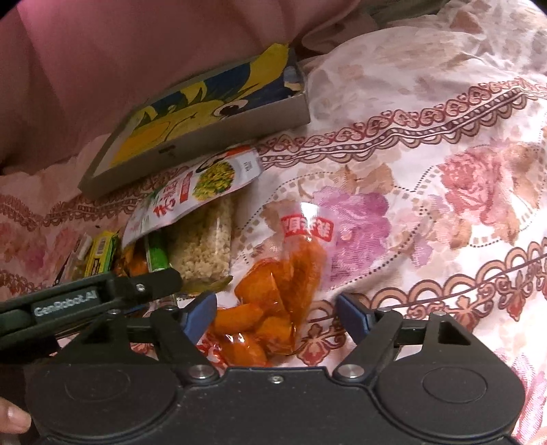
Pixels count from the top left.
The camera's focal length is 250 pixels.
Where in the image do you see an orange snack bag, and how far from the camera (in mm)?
(274, 301), 146 mm
